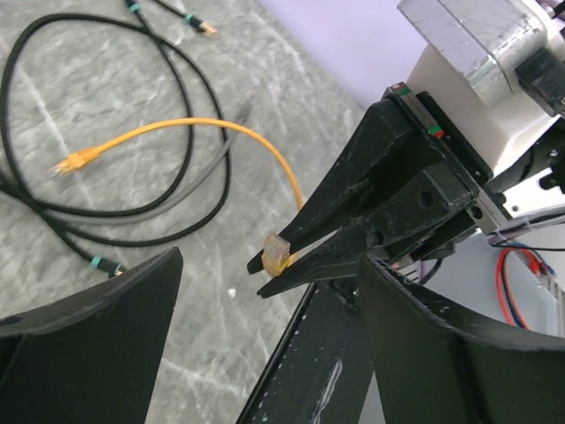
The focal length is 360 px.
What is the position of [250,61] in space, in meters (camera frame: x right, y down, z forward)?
(-0.047, -0.219, 0.523)

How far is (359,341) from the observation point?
1.411 ft

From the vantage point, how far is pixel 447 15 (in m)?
0.110

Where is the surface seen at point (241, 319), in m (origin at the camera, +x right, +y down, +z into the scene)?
(-0.042, 0.110, 0.364)

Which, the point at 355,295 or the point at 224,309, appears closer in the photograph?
the point at 224,309

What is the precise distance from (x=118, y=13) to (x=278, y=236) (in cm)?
39.7

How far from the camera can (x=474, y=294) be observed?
24.00 inches

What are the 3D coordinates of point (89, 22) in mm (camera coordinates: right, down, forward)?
(-216, -212, 398)

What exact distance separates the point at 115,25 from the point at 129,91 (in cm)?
9.4

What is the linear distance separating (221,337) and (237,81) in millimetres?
334

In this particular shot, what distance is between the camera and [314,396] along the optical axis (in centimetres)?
37.1

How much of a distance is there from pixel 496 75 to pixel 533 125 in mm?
39

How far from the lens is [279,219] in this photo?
1.445ft

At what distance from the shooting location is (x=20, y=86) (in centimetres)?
33.2

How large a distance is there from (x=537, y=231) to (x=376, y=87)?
17.62 inches

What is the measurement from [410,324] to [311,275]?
111mm

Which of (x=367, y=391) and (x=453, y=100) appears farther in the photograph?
(x=367, y=391)

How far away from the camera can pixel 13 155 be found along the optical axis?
0.303 m

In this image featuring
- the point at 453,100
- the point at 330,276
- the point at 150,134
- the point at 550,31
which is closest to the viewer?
the point at 550,31

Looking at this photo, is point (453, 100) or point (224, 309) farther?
point (224, 309)

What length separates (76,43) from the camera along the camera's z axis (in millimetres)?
380

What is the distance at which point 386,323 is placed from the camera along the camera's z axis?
0.343ft

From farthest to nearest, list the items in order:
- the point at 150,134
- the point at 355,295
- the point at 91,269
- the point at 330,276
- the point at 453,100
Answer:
the point at 355,295 → the point at 150,134 → the point at 91,269 → the point at 330,276 → the point at 453,100
